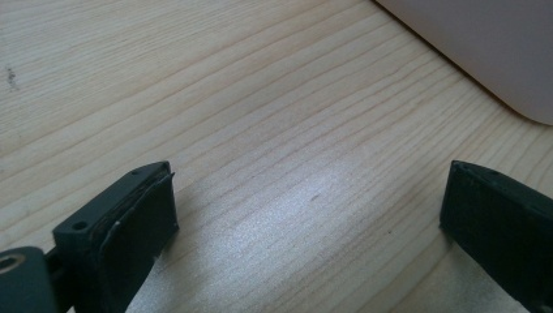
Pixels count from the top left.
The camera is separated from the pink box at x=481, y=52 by 11.8 centimetres.
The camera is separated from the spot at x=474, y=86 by 12.7 centimetres.
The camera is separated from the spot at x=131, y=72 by 13.0 centimetres.
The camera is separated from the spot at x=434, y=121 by 11.8 centimetres.
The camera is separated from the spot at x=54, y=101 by 12.3 centimetres.
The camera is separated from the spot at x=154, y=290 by 9.1 centimetres.
